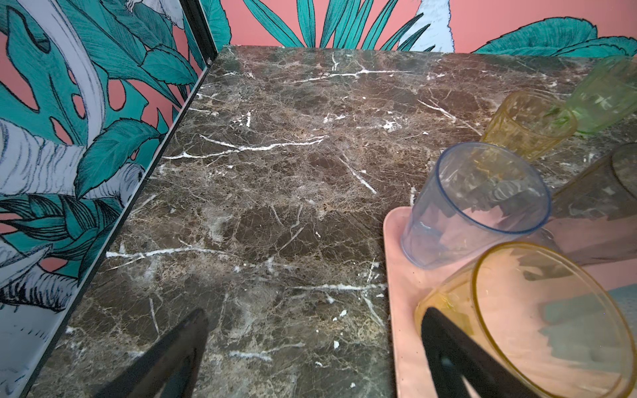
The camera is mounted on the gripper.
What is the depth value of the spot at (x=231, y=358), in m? 0.245 meters
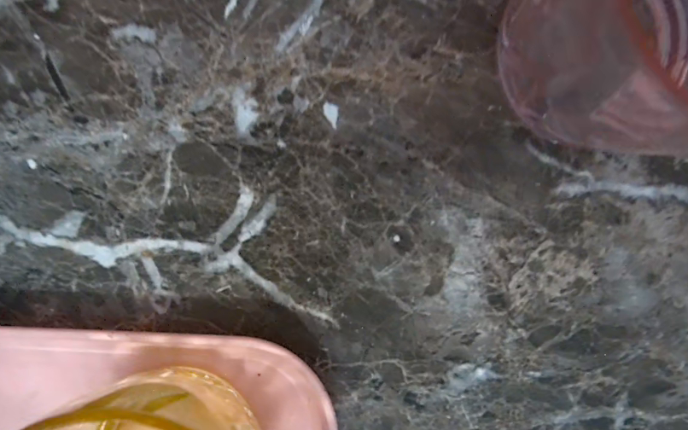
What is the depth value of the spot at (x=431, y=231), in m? 0.217 meters
